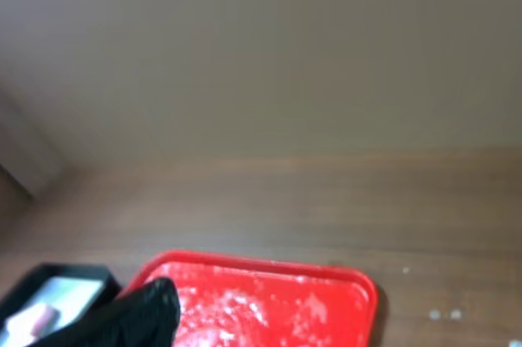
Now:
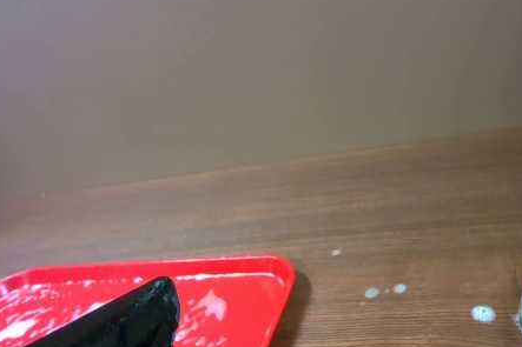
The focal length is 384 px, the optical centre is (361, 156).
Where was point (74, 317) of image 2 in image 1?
[216, 300]
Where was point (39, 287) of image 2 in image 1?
[179, 267]
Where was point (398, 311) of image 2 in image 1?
[455, 334]
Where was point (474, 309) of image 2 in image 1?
[510, 343]
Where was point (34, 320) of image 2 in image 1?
[186, 298]
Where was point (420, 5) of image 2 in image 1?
[491, 36]
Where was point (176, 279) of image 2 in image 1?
[283, 278]
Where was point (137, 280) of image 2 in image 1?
[253, 273]
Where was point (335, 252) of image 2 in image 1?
[405, 269]
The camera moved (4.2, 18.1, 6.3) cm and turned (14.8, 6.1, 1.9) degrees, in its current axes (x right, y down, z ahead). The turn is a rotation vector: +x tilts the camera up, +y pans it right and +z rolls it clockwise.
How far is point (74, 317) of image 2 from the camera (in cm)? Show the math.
Same point in image 1: (216, 300)
Lens distortion: small
Corrected for the turn = (216, 300) rotated by (-14.8, -6.1, -1.9) degrees = (148, 447)
Shift in y = 447 - 317 = 130 px
Pixels from centre = 447 - 156 = 291 px
Depth = (focal length * move down - pixels from centre * move ahead) / shift = (384 * 18.1 - 291 * 6.3) / 130 = (6950.4 - 1833.3) / 130 = 5117.1 / 130 = 39.4 cm
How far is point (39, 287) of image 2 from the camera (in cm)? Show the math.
Same point in image 1: (179, 267)
Lens distortion: small
Corrected for the turn = (179, 267) rotated by (-14.8, -6.1, -1.9) degrees = (105, 406)
Shift in y = 406 - 287 = 119 px
Pixels from centre = 406 - 156 = 250 px
Depth = (focal length * move down - pixels from centre * move ahead) / shift = (384 * 18.1 - 250 * 6.3) / 119 = (6950.4 - 1575) / 119 = 5375.4 / 119 = 45.2 cm
